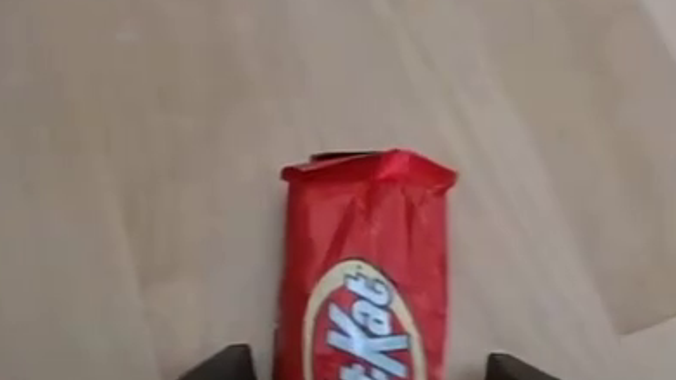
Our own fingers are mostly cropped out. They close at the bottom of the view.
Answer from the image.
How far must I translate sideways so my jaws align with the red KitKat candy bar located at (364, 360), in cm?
0.3 centimetres to the left
